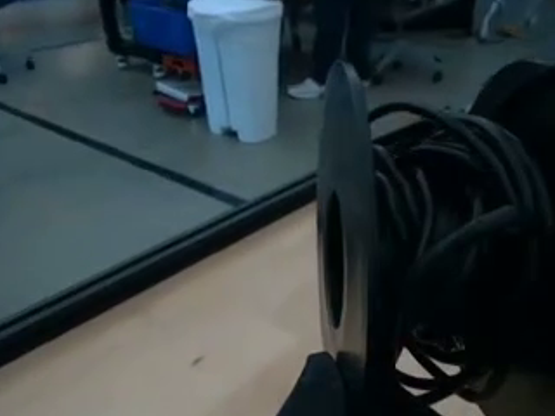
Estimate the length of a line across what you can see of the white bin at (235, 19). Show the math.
Actual size ≈ 38.1 cm
Opposite edges: (199, 66), (277, 69)
Size in the image = √((277 - 199)² + (69 - 66)²) = 78 px
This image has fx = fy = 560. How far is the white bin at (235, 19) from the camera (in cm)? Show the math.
Depth = focal length × actual size / size in the image = 560 × 38.1 / 78 = 273.5 cm
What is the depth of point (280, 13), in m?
2.576
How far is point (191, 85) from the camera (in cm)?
320.5
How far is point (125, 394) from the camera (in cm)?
33.2
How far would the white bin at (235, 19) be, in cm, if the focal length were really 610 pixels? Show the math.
Depth = focal length × actual size / size in the image = 610 × 38.1 / 78 = 298.0 cm
